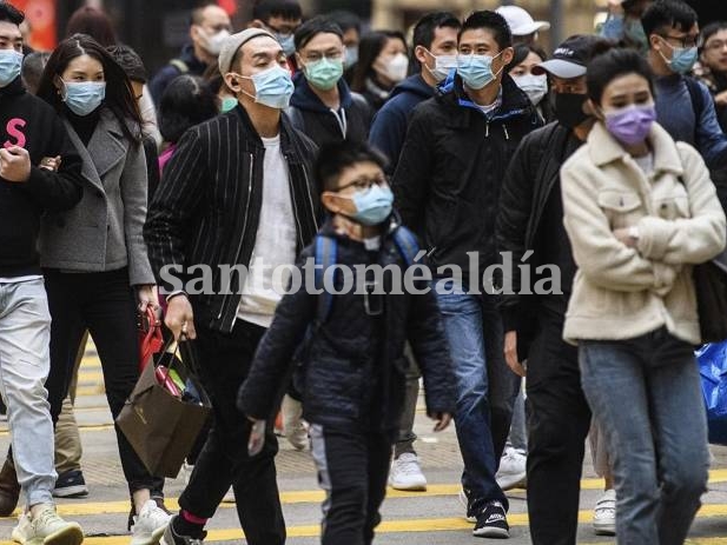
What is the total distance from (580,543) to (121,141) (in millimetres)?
2698

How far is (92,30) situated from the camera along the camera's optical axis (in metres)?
20.2

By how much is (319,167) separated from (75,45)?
368cm

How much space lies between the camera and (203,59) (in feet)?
90.3

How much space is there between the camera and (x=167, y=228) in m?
14.1

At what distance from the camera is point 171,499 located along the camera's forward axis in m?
17.9

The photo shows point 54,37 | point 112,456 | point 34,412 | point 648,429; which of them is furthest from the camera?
point 54,37

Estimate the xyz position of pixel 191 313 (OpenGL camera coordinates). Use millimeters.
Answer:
(-635, -152, -13898)

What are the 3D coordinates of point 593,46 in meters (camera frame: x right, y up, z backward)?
(0.82, 0.81, -13.47)

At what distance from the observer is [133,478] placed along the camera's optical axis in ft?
52.1

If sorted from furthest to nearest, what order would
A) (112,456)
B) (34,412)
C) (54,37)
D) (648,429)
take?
(54,37)
(112,456)
(34,412)
(648,429)

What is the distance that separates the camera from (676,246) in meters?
12.0

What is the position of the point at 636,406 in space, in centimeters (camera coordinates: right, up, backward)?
(89, -44, -1225)

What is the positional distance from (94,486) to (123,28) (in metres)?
51.8

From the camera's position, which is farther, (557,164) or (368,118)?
(368,118)

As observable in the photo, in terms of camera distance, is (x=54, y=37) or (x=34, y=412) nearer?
(x=34, y=412)

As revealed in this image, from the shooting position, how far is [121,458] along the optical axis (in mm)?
16046

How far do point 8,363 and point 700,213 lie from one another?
3.83m

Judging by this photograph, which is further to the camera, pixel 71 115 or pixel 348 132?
pixel 348 132

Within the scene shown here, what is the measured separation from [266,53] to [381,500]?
2.52 m

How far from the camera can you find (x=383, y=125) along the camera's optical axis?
1798cm

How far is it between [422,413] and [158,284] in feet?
30.9

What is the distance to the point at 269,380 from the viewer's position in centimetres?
1241
